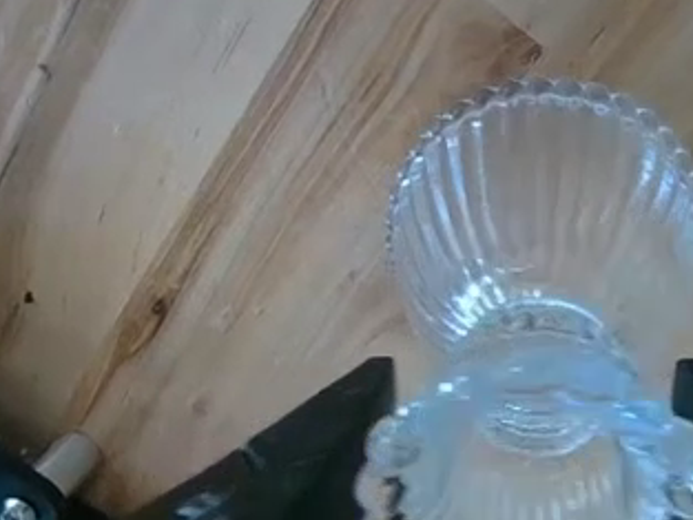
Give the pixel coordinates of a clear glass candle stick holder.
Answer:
[547,246]

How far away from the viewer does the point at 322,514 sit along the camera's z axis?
0.072m

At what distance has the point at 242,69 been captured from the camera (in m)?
0.160

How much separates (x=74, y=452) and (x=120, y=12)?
0.119 meters

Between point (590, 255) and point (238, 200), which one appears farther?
point (238, 200)

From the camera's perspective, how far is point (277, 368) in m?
0.188

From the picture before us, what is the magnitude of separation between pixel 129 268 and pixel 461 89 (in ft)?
0.308

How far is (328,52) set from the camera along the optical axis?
0.153m

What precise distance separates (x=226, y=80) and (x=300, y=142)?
0.020 m

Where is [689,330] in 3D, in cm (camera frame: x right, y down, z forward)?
(7.9, 1.6, 15.4)

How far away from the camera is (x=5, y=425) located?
0.220 m

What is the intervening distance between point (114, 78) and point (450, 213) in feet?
0.289

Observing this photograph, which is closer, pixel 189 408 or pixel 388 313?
pixel 388 313

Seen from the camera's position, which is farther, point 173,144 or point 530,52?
point 173,144

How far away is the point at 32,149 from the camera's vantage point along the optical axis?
18.2 centimetres

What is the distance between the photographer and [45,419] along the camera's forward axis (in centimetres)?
21.5

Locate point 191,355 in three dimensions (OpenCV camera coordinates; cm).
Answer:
(-3.9, 2.5, 19.3)

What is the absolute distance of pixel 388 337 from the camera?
0.575 ft
